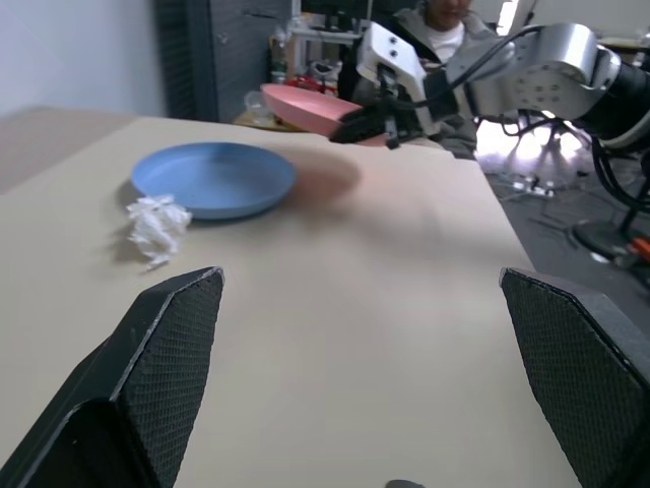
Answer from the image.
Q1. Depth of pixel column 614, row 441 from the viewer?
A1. Roughly 6.2 centimetres from the viewpoint.

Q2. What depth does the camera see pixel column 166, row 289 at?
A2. 7.7 centimetres, roughly.

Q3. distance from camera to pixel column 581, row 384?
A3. Pixel column 581, row 384 sits about 7.0 centimetres away.

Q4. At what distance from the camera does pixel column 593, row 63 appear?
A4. It's 34.7 centimetres away.

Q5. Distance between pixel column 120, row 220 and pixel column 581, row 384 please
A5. 45.9 centimetres

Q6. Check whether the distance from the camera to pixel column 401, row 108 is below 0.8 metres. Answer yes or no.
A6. yes

